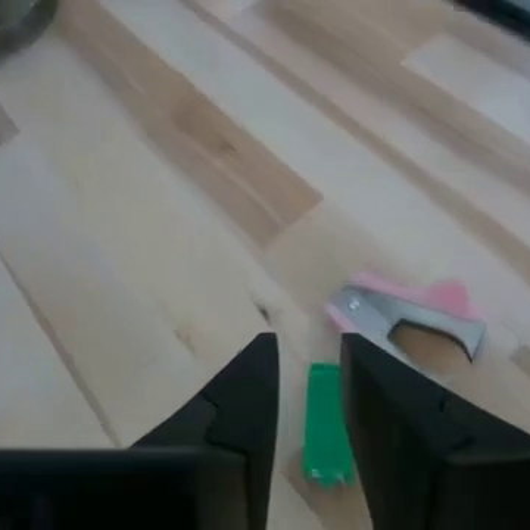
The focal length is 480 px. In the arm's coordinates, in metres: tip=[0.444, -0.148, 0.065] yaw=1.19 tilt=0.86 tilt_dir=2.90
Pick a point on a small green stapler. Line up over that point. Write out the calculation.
Small green stapler: pixel (326, 427)
Where the gripper would land: (326, 406)
Gap right in the picture ≈ 0.000 m
Gap up in the picture ≈ -0.005 m
Picture right, in the arm's axes = (cos(yaw), sin(yaw)) = (cos(1.19), sin(1.19)) = (0.372, 0.928)
Picture up, in the arm's axes = (-sin(yaw), cos(yaw)) = (-0.928, 0.372)
Move = gap right · picture right + gap up · picture up = 0.000 · (0.372, 0.928) + (-0.005) · (-0.928, 0.372) = (0.005, -0.002) m
New position = tip + move = (0.444, -0.148) + (0.005, -0.002) = (0.449, -0.150) m
Distance to move = √(0.005² + (-0.002)²) = 0.005 m
Lined up before the move (within 0.02 m)? 0.005 < 0.02, so yes
